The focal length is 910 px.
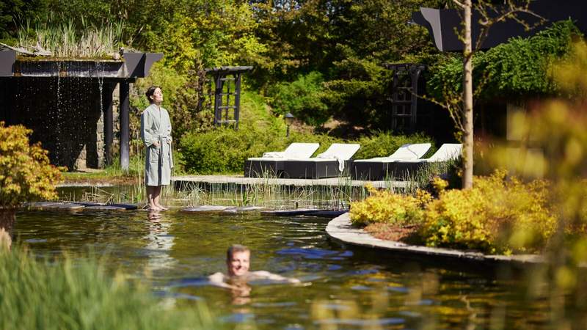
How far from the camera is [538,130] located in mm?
6750

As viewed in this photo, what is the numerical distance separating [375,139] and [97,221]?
50.5ft

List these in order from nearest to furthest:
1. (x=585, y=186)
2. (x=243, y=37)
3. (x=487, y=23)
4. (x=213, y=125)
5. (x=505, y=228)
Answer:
(x=585, y=186) < (x=505, y=228) < (x=487, y=23) < (x=213, y=125) < (x=243, y=37)

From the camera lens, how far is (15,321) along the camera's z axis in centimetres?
539

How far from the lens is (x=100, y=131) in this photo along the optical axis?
92.2 feet

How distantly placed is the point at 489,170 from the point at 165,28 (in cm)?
2390

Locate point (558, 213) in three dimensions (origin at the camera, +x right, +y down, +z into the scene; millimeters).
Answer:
(2396, 442, 8219)

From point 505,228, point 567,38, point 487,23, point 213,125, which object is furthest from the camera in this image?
point 213,125

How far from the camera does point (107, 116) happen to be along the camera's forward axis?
26.2m

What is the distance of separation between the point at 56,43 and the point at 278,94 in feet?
50.1

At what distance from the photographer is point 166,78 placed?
31453mm

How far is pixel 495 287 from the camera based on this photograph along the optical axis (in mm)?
7840

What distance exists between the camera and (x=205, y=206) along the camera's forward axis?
49.0 feet

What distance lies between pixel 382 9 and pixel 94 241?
27.0m

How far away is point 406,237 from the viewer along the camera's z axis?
993 cm

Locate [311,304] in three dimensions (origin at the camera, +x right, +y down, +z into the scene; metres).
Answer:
(0.14, 1.08, 7.04)

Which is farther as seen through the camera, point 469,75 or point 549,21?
point 549,21

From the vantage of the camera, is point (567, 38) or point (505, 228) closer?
point (505, 228)

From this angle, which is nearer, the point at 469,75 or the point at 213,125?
the point at 469,75

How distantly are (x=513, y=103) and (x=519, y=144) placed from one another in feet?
2.32

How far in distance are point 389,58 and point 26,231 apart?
25889 mm

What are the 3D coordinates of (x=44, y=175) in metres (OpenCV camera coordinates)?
(-2.70, 0.12, 9.84)

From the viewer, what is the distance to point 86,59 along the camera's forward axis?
78.2 ft
